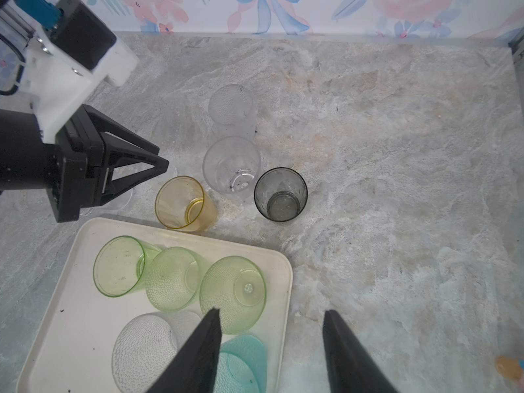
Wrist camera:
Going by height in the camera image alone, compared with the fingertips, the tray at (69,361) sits lower.
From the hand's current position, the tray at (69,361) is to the left.
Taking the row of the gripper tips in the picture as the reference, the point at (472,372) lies below it.
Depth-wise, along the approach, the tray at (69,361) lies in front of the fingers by 13.8 centimetres.
